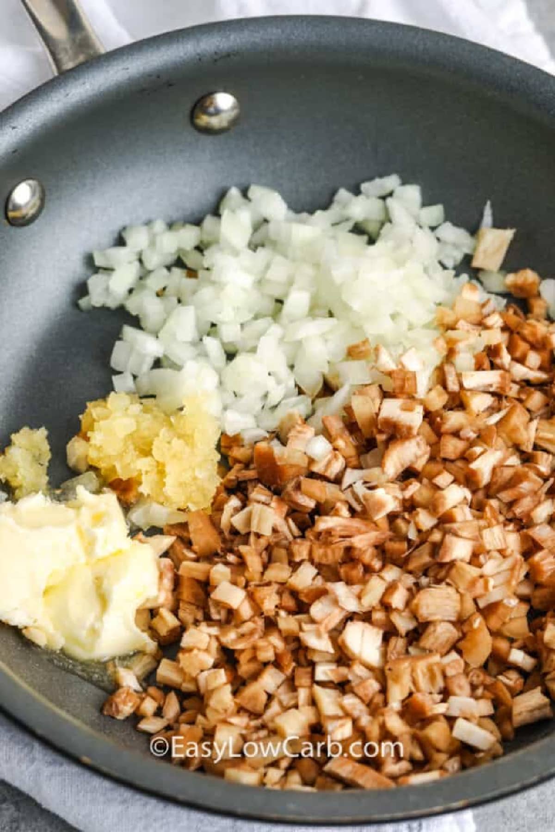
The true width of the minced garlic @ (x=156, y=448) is 4 centimetres.
